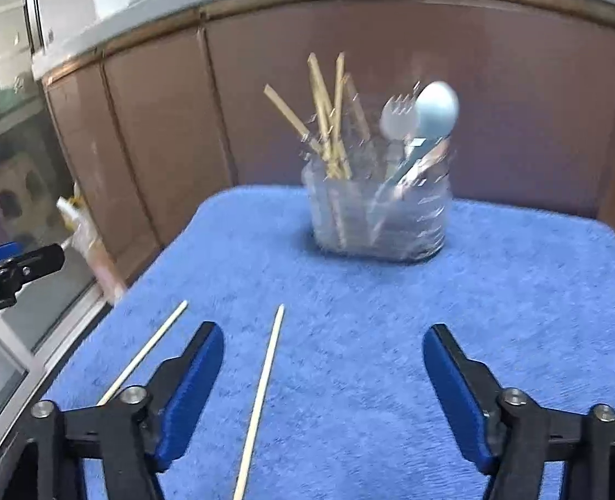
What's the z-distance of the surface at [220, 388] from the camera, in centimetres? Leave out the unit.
25.1

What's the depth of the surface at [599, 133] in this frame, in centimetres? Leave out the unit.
28.2

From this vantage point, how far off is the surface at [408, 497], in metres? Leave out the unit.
0.164

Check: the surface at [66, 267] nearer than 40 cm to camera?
no

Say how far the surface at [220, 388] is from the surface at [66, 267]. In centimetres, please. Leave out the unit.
102.5

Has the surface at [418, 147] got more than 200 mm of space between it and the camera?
yes

